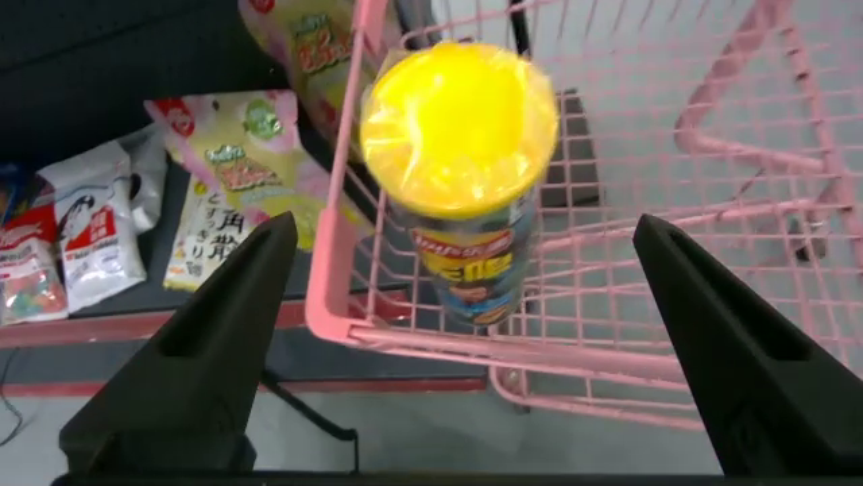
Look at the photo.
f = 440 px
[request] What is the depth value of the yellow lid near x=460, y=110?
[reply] Roughly 15.3 centimetres
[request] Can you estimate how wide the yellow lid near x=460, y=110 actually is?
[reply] Roughly 6.8 centimetres
